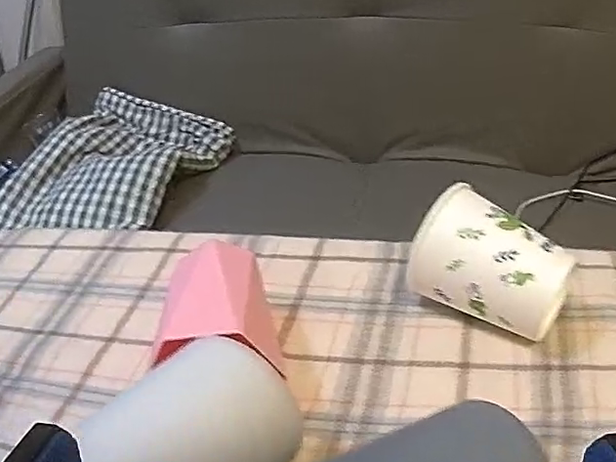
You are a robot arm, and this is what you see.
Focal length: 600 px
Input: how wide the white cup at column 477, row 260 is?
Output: about 0.059 m
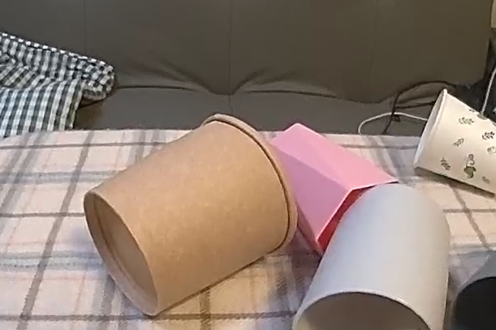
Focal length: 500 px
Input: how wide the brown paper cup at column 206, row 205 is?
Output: about 0.075 m
